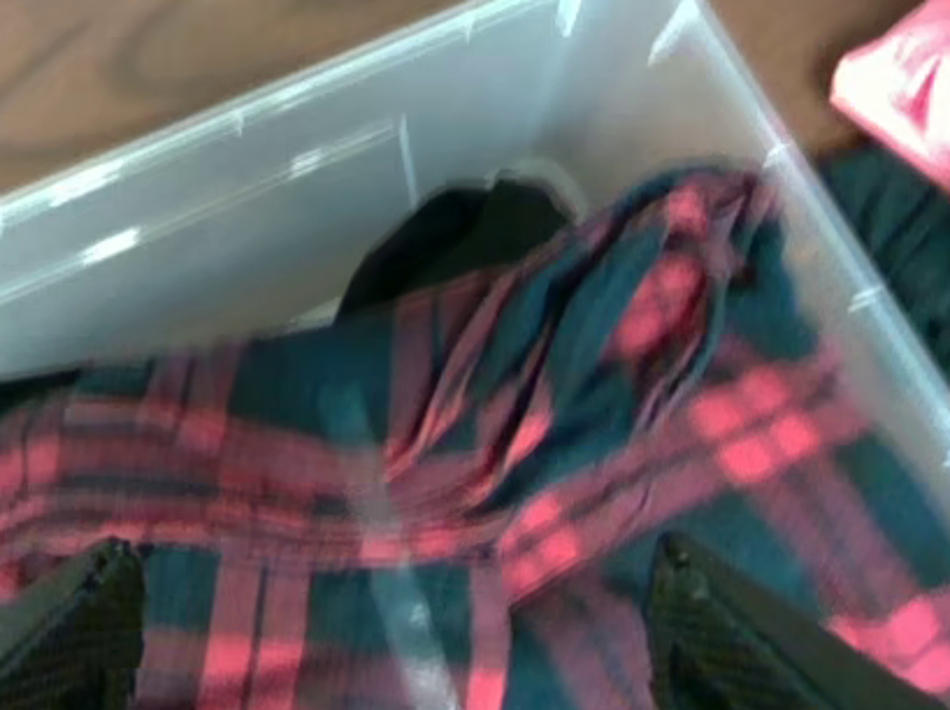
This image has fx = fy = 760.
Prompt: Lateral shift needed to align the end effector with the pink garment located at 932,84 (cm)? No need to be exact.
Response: 25 centimetres to the right

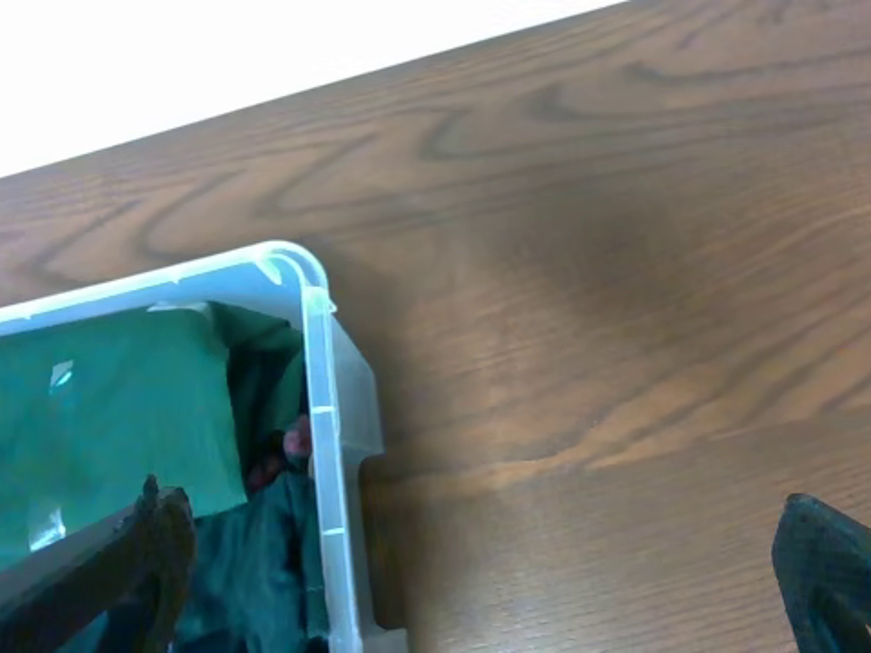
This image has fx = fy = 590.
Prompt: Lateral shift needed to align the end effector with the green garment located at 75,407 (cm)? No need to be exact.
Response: 19 centimetres to the left

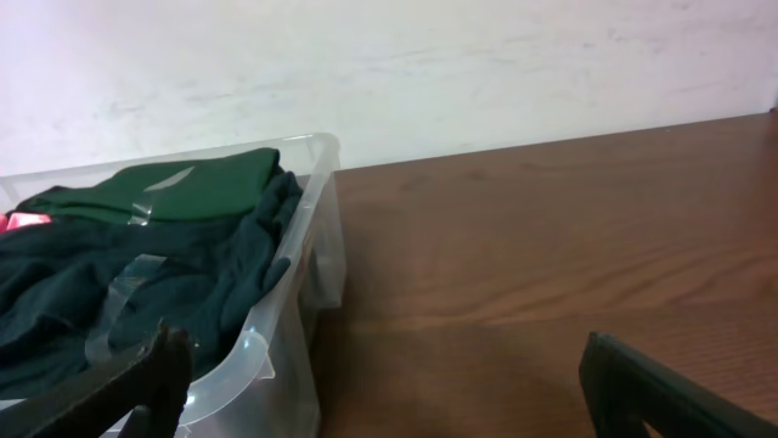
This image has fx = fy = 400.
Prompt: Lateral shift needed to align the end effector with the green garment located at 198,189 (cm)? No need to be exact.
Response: 14 centimetres to the left

